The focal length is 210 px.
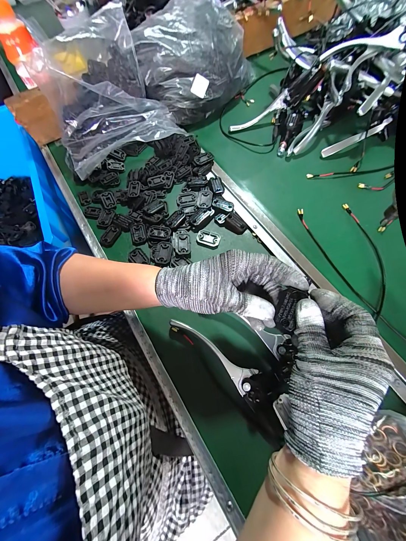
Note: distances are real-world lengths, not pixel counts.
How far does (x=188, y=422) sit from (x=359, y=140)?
61.4cm

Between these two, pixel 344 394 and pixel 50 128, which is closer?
pixel 344 394

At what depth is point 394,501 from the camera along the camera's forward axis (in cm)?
22.4

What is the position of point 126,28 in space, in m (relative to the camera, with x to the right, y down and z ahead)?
(-0.145, -0.458, 0.404)

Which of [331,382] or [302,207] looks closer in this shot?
[331,382]

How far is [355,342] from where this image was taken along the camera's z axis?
0.572 feet

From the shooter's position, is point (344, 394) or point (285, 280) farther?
point (285, 280)

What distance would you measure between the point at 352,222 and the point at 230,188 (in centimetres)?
23.4

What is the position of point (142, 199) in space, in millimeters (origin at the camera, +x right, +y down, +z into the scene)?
(-119, -139, 416)

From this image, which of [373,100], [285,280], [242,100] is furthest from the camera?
[242,100]

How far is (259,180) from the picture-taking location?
441mm

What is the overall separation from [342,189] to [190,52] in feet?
1.394

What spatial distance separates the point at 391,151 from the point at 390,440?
21.18 inches

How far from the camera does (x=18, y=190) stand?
720 mm

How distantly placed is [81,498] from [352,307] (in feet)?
0.810

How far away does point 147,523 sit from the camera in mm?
263

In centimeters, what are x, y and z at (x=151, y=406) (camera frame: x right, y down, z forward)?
(-7.7, 20.5, 32.1)

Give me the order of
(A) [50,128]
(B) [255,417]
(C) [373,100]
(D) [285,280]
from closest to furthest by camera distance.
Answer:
1. (D) [285,280]
2. (B) [255,417]
3. (C) [373,100]
4. (A) [50,128]

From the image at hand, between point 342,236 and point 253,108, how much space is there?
1.314ft

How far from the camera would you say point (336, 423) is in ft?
0.484

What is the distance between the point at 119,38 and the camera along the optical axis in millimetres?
413

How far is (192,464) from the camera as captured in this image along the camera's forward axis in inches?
14.21

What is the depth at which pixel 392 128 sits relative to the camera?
17.87 inches
